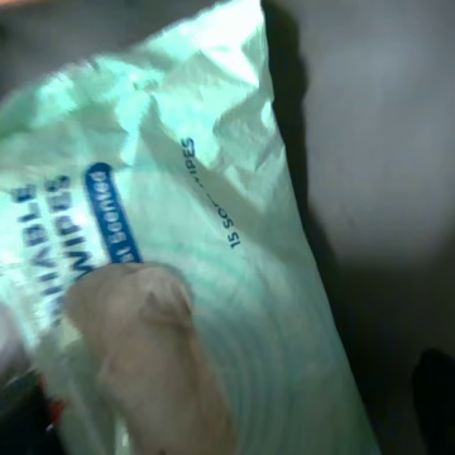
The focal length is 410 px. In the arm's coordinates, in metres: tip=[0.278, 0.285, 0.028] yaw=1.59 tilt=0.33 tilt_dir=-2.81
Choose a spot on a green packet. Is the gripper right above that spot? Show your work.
Green packet: pixel (120, 168)
Where the gripper would land: (243, 373)
Error right in the picture ≈ -0.018 m
Error up in the picture ≈ 0.047 m
Picture right, in the arm's axes = (cos(yaw), sin(yaw)) = (cos(1.59), sin(1.59)) = (-0.019, 1.000)
Picture up, in the arm's axes = (-sin(yaw), cos(yaw)) = (-1.000, -0.019)
Move = error right × picture right + error up × picture up = -0.018 × (-0.019, 1.000) + 0.047 × (-1.000, -0.019) = (-0.047, -0.019) m
New position = tip + move = (0.278, 0.285) + (-0.047, -0.019) = (0.231, 0.266) m
Length of the move = √((-0.047)² + (-0.019)²) = 0.051 m
Lined up (within 0.02 m)? 0.051 ≥ 0.02, so no
